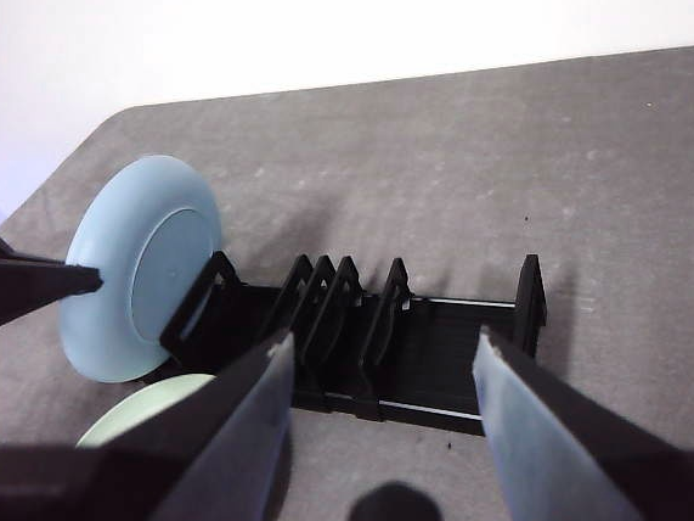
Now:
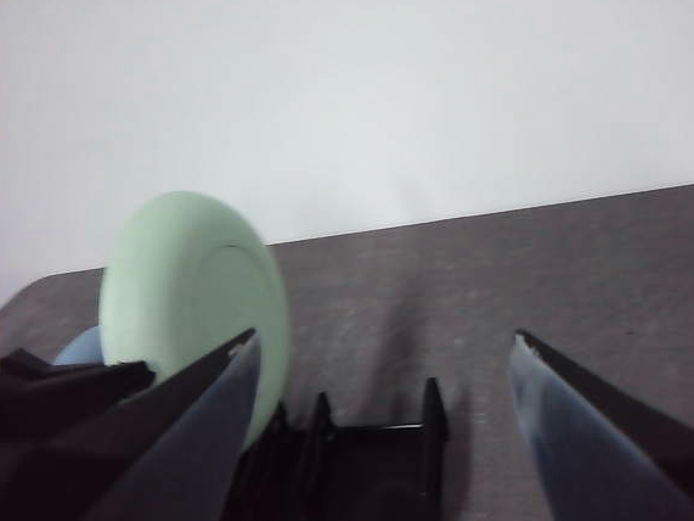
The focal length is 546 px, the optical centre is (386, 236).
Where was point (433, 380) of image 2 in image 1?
[535, 257]
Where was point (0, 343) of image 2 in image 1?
[87, 175]
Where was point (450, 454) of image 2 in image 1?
[545, 341]
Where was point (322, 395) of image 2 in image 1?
[399, 260]
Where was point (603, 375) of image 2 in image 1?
out of view
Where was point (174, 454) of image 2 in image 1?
on the gripper
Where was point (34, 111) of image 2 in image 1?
out of view
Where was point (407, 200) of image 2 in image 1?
[519, 33]
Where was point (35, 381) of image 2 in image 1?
moved
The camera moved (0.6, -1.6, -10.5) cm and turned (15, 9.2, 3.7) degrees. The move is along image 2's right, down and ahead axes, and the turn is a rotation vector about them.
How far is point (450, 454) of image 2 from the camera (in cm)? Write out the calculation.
In image 1: (545, 341)
Lens distortion: small
With the camera's turn undone = (545, 341) rotated by (-15, -9.2, -3.7) degrees = (474, 486)
Disparity in y = 486 − 454 = 32 px
Pixels from centre = 486 − 236 = 250 px
Depth = (focal length × move down − pixels from centre × move ahead) ÷ disparity = (546 × (-1.6) − 250 × (-10.5)) ÷ 32 = (-873.6 − (-2625)) ÷ 32 = 1751.4 ÷ 32 = 54.7 cm
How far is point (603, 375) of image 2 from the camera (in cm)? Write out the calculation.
In image 1: out of view, so can't triangulate
Depth ≈ 57.1 cm
